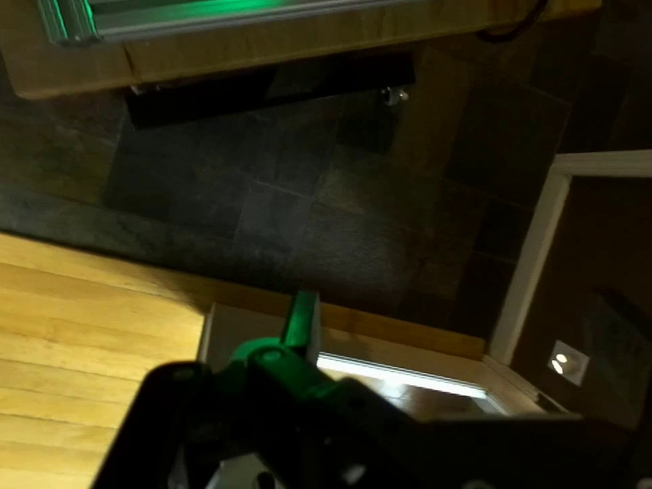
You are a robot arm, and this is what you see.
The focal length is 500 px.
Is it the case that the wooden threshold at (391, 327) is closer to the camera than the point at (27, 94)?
No
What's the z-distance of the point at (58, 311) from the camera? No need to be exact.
Approx. 112cm
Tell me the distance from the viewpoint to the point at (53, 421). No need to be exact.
Approx. 116cm
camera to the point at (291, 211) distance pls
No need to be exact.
Approx. 119cm
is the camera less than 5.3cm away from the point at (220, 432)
No
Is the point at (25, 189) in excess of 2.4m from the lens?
No
